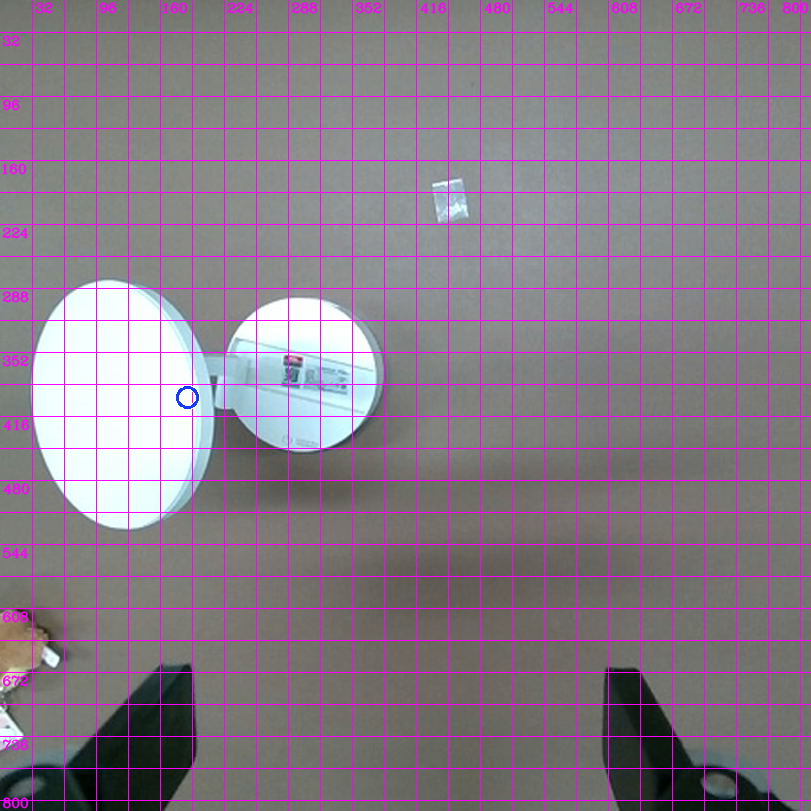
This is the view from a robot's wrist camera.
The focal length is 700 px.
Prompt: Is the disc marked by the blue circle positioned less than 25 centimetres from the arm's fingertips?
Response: yes

